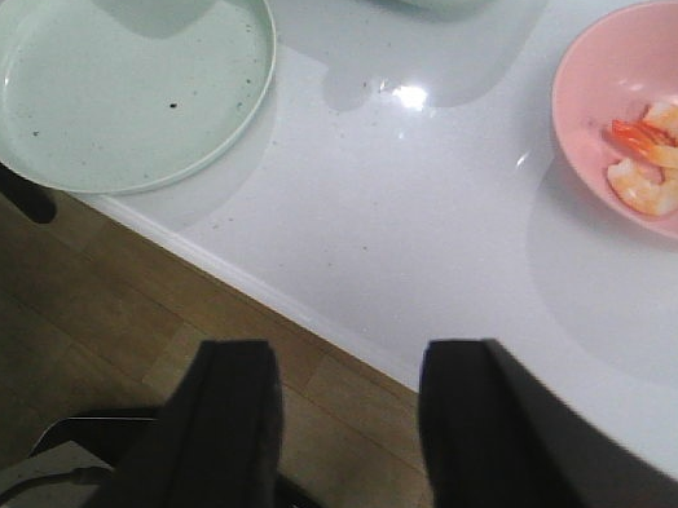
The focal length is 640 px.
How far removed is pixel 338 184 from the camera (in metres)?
0.36

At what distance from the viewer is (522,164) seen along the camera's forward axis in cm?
36.0

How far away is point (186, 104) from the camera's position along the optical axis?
382 mm

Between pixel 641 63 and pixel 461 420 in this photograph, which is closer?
pixel 461 420

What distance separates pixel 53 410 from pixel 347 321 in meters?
1.02

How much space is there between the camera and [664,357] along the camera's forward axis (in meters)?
0.32

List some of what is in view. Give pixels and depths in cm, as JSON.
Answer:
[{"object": "pink bowl", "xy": [598, 115], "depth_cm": 35.1}]

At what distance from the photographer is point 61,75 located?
0.40 meters

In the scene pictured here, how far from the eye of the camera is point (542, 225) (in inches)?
13.65

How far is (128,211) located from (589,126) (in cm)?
26.2

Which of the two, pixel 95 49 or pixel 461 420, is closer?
pixel 461 420

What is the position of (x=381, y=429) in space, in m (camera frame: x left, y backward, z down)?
(-0.069, -1.065, 0.287)

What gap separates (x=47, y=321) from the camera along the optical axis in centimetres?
123.4

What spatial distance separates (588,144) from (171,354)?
3.219 feet

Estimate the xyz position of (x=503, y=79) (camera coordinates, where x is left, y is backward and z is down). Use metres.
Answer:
(-0.099, -0.380, -0.105)

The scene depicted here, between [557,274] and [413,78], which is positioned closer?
[557,274]

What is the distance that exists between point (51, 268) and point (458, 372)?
1309mm

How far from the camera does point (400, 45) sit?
39.2 centimetres
